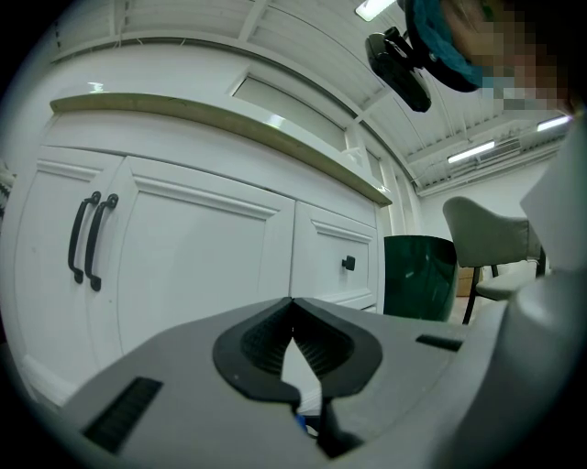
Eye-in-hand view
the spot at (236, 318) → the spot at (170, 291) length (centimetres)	13
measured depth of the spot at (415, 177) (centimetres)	258
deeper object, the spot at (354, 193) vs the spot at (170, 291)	spot at (354, 193)
